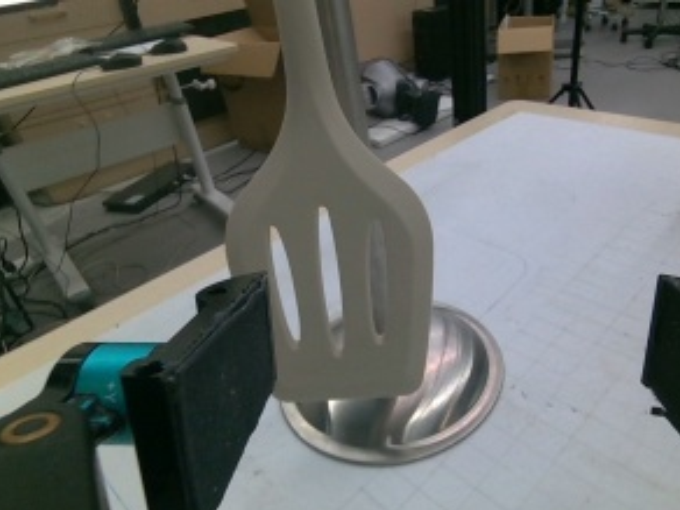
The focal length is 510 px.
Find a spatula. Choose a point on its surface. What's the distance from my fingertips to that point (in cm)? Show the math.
Where the fingertips would meet: at (453, 312), depth ≈ 11.4 cm
Spatula: at (352, 355), depth ≈ 20.1 cm
Ahead = object depth - fingertip depth = 20.1 - 11.4 = 8.7 cm
Right of the fingertips ≈ -3.2 cm
Down from the fingertips ≈ 2.3 cm
Straight-line distance = √(ahead² + right² + down²) = √(8.7² + (-3.2)² + 2.3²) = 9.6 cm
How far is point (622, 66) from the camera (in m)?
3.284
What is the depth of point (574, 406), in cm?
30.4
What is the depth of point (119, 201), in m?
2.105
